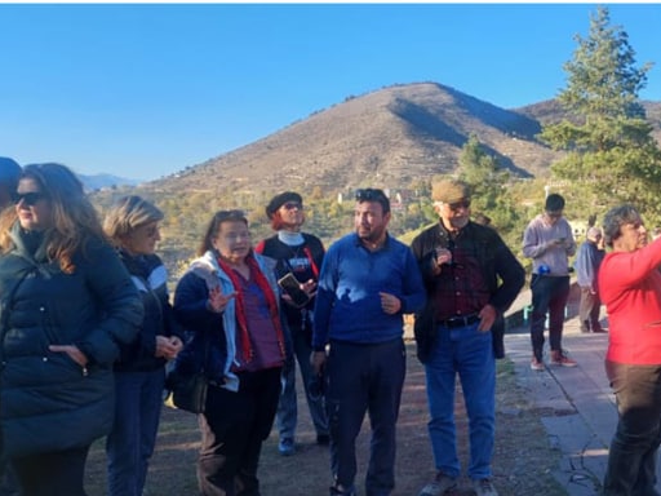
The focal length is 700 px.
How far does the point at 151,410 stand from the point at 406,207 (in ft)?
120

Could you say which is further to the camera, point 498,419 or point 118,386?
point 498,419

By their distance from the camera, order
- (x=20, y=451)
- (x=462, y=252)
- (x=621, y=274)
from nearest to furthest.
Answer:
1. (x=20, y=451)
2. (x=621, y=274)
3. (x=462, y=252)

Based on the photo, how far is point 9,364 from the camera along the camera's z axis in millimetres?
2738

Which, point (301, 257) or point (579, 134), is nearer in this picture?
point (301, 257)

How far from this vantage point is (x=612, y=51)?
29.6 m

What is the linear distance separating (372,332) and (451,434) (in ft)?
2.78

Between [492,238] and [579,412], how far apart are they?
2230mm

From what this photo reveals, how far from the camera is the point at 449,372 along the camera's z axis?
4.12 m

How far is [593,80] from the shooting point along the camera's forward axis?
96.8ft

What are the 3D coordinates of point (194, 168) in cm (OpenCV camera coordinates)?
(-1390, -813, 7237)

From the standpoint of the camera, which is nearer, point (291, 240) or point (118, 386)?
point (118, 386)

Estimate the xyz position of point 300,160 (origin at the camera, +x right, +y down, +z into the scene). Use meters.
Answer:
(-2.74, -7.95, 63.94)

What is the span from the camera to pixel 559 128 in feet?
88.2

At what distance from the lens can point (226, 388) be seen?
11.8 ft

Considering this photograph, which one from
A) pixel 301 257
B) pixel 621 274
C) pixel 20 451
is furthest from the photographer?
pixel 301 257

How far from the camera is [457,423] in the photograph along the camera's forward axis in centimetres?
563

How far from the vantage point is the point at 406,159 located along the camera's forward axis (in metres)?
59.4

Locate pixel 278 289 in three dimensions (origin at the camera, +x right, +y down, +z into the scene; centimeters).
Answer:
(-29, 24, 396)

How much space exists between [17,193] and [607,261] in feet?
9.27

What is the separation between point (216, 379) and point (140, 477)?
71 centimetres

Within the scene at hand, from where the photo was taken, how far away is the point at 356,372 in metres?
3.79

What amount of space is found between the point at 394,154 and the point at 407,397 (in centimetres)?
5551
